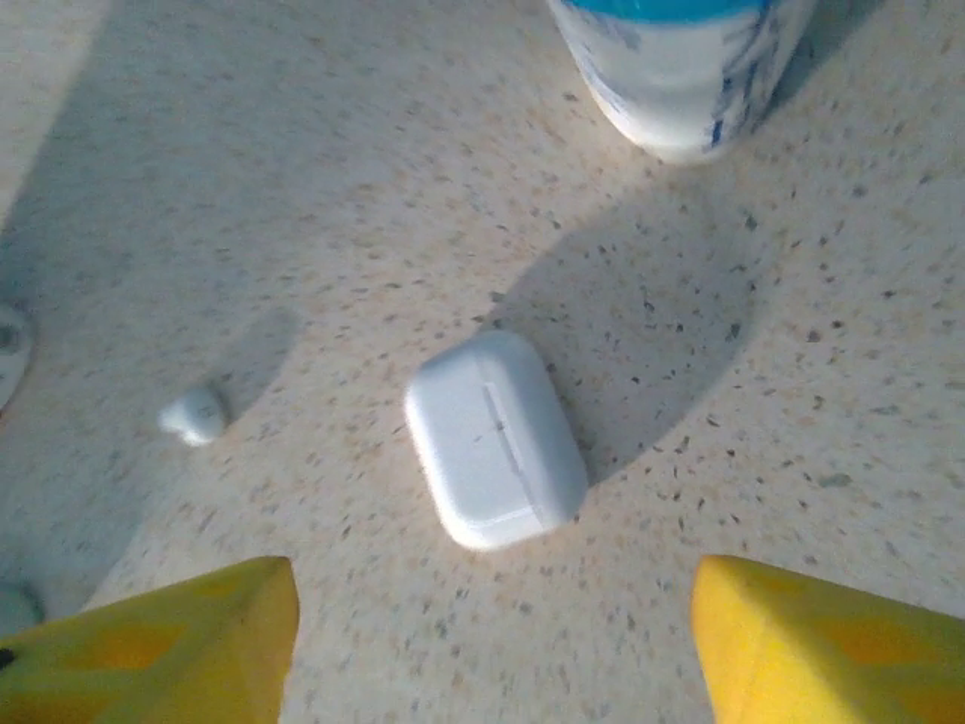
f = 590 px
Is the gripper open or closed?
The gripper is open.
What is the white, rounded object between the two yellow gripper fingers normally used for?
Storing and charging wireless earbuds
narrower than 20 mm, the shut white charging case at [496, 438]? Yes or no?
no
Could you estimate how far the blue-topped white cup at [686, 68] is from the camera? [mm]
119
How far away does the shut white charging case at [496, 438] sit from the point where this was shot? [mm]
163
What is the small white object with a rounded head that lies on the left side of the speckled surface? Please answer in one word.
Earbud
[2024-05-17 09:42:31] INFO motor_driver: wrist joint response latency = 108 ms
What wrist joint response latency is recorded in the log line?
108 ms
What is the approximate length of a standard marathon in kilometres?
About 42.2 kilometres
